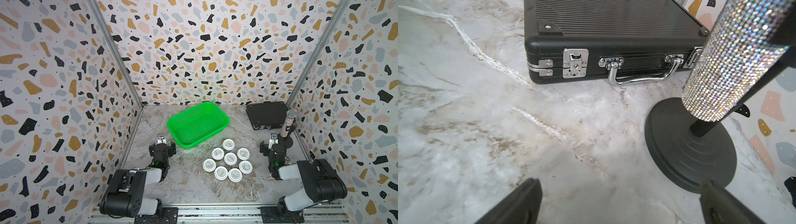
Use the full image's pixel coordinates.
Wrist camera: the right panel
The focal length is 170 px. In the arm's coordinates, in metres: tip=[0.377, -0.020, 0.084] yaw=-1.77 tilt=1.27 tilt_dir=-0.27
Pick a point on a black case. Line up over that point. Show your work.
Black case: at (612, 17)
Where the gripper would land: (604, 215)
Gap right in the image ≈ -0.014 m (as if seen from straight overhead; perspective puts the point's pixel right of the landing spot)
Gap up in the image ≈ 0.207 m
Image right, in the arm's axes = (cos(yaw), sin(yaw)) = (cos(-1.77), sin(-1.77)) = (-0.198, -0.980)
Image up, in the arm's axes = (-sin(yaw), cos(yaw)) = (0.980, -0.198)
Move = gap right × image right + gap up × image up = -0.014 × (-0.198, -0.980) + 0.207 × (0.980, -0.198) = (0.206, -0.027) m
New position = tip + move = (0.377, -0.020) + (0.206, -0.027) = (0.583, -0.047) m
Length of the move = √(0.206² + (-0.027)²) = 0.208 m
Already lined up (within 0.02 m)? 0.208 ≥ 0.02, so no
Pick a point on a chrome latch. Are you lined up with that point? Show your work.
Chrome latch: at (575, 63)
Where the gripper would land: (604, 215)
Gap right in the image ≈ -0.051 m
Gap up in the image ≈ 0.126 m
Image right, in the arm's axes = (cos(yaw), sin(yaw)) = (cos(-1.77), sin(-1.77)) = (-0.198, -0.980)
Image up, in the arm's axes = (-sin(yaw), cos(yaw)) = (0.980, -0.198)
Move = gap right × image right + gap up × image up = -0.051 × (-0.198, -0.980) + 0.126 × (0.980, -0.198) = (0.134, 0.025) m
New position = tip + move = (0.377, -0.020) + (0.134, 0.025) = (0.511, 0.005) m
Length of the move = √(0.134² + 0.025²) = 0.136 m
Lined up (within 0.02 m)? 0.136 ≥ 0.02, so no
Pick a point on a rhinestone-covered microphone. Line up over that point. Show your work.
Rhinestone-covered microphone: at (734, 45)
Where the gripper would land: (604, 215)
Gap right in the image ≈ 0.052 m
Gap up in the image ≈ 0.052 m
Image right, in the arm's axes = (cos(yaw), sin(yaw)) = (cos(-1.77), sin(-1.77)) = (-0.198, -0.980)
Image up, in the arm's axes = (-sin(yaw), cos(yaw)) = (0.980, -0.198)
Move = gap right × image right + gap up × image up = 0.052 × (-0.198, -0.980) + 0.052 × (0.980, -0.198) = (0.041, -0.061) m
New position = tip + move = (0.377, -0.020) + (0.041, -0.061) = (0.418, -0.081) m
Length of the move = √(0.041² + (-0.061)²) = 0.073 m
Already lined up (within 0.02 m)? 0.073 ≥ 0.02, so no
